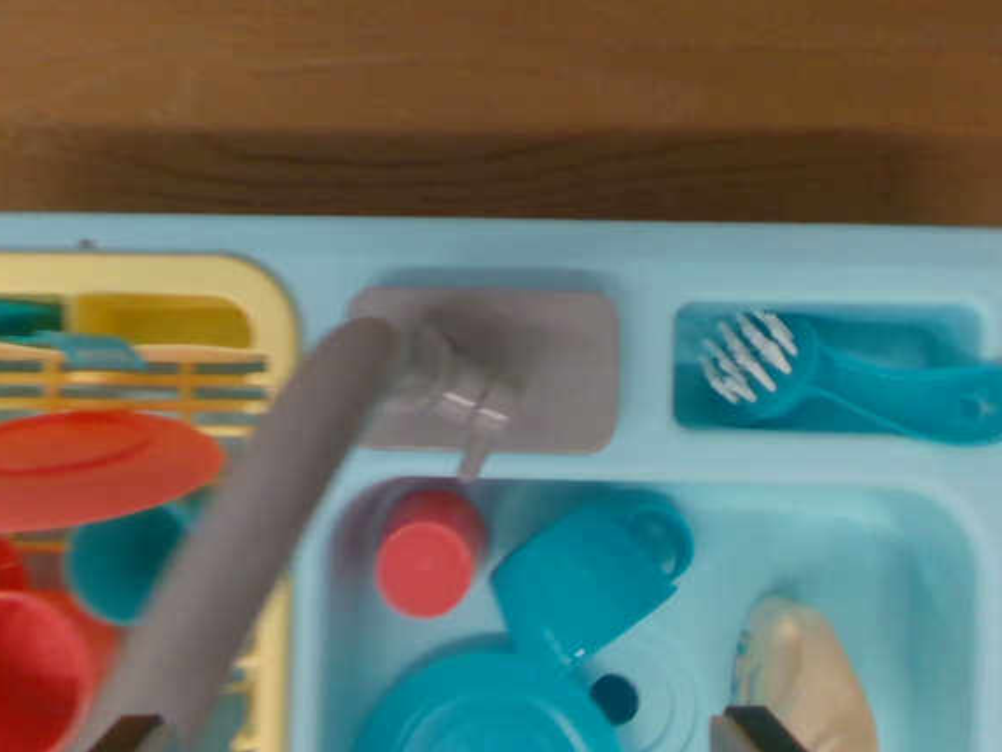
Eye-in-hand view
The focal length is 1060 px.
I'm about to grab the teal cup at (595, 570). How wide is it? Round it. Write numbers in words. Four centimetres.
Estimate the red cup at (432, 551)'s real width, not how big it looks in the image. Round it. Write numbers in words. Three centimetres.
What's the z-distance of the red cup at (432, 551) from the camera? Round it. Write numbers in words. Thirty-four centimetres.
